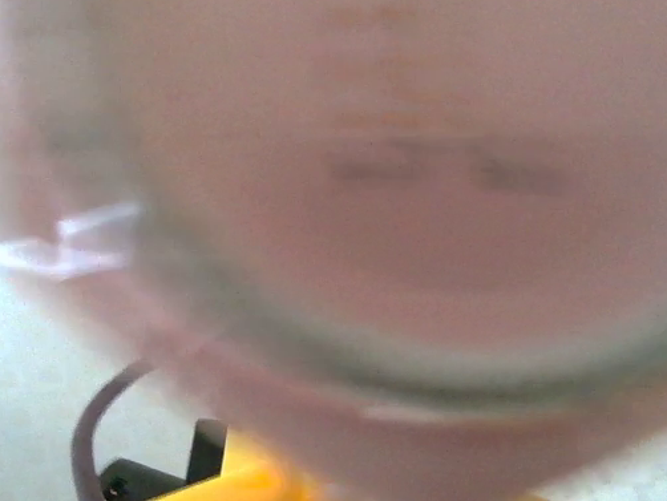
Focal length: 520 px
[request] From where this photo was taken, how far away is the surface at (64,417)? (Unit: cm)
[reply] It's 61.2 cm away.
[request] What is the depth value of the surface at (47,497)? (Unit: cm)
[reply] That's 61.6 cm.
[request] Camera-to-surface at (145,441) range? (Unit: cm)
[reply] Depth: 57.1 cm.
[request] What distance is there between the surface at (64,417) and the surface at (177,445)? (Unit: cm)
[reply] About 15.1 cm, straight-line.
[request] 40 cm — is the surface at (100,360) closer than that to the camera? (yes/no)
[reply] No
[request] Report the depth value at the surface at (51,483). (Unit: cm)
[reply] Estimated at 61.5 cm.
